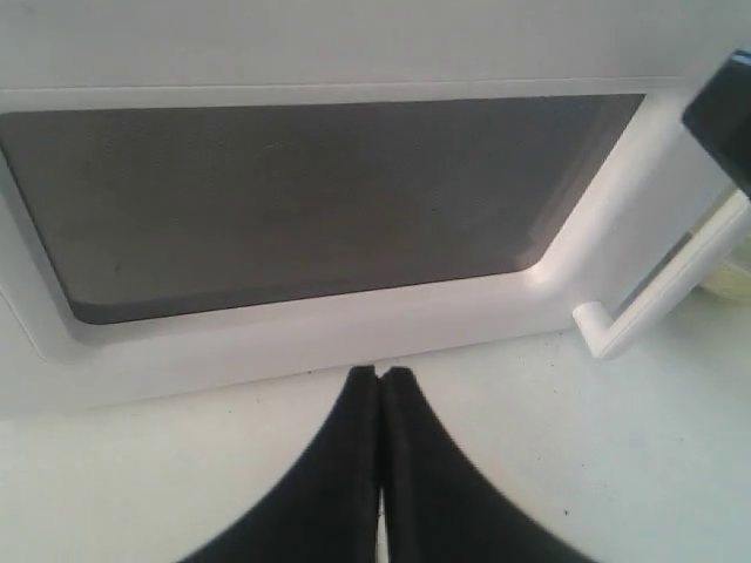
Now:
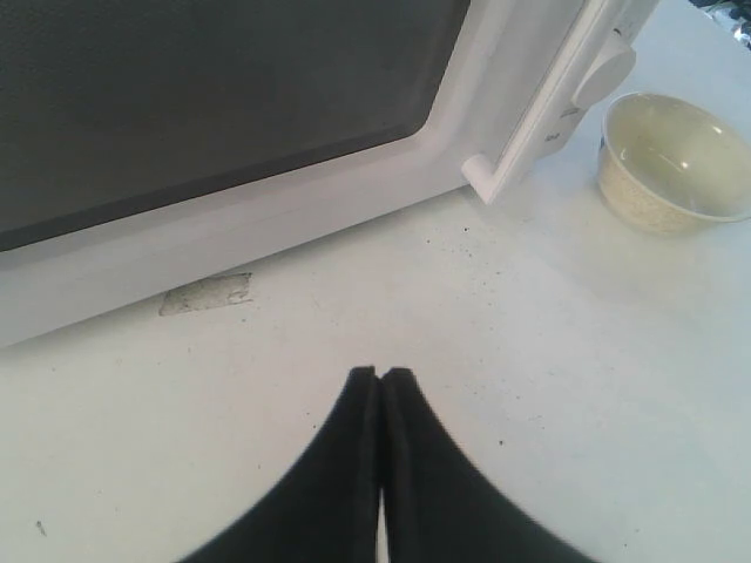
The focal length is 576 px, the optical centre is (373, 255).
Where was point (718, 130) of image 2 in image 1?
out of view
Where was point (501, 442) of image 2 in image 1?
[567, 512]
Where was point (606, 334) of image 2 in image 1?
[675, 404]
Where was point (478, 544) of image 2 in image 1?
on the gripper
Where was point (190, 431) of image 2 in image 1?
[256, 485]
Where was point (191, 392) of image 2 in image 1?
[258, 446]
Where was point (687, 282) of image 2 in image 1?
out of view
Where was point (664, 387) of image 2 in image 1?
[738, 463]
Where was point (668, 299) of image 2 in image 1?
[740, 369]
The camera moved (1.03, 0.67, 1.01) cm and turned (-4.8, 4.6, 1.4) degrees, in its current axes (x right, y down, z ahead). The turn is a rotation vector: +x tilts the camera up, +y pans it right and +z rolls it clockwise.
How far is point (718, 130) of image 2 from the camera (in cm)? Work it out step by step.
In image 1: out of view, so can't triangulate
Depth by eye ≈ 47.0 cm
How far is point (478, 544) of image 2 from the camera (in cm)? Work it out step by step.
In image 1: it moves with the camera, so can't triangulate
Depth by eye ≈ 6.2 cm
